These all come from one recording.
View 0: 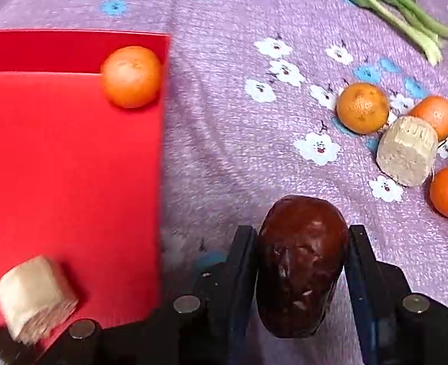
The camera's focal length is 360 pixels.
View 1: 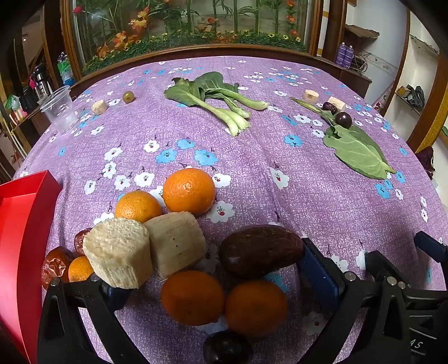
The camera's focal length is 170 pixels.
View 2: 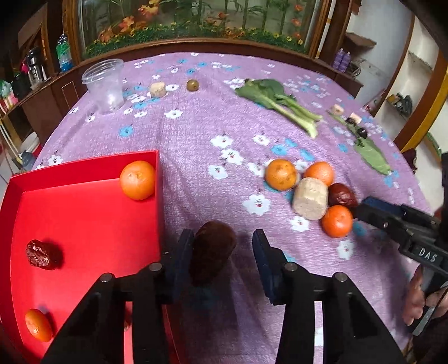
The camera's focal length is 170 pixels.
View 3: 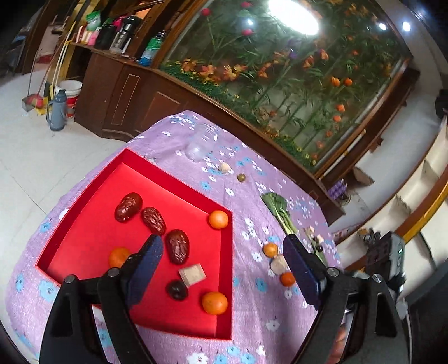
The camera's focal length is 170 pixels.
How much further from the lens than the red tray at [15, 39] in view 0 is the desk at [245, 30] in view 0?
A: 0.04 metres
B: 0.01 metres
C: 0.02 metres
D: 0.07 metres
D
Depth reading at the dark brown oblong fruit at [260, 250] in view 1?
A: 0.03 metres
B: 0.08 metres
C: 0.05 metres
B
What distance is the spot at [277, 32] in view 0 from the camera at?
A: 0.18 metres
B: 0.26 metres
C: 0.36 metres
B
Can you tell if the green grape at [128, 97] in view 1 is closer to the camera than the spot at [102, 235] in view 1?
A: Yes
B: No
B
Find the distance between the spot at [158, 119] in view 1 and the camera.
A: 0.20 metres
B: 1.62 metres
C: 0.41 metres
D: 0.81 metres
A
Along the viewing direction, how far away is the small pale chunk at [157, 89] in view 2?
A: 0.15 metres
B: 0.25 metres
B
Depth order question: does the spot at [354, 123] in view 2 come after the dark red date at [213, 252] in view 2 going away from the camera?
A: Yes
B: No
A
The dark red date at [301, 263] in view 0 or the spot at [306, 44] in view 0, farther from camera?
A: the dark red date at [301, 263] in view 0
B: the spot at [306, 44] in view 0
B
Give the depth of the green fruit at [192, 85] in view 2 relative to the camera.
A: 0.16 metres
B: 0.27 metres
B
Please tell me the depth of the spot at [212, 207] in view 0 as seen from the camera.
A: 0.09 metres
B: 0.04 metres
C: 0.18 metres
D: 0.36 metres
C
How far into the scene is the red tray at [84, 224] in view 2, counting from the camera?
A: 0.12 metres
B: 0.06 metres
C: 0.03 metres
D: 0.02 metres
A
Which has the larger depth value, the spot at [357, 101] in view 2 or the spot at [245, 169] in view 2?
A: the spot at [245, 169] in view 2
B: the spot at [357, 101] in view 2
B
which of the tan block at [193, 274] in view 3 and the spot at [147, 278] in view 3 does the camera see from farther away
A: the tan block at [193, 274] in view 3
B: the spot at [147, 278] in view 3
A
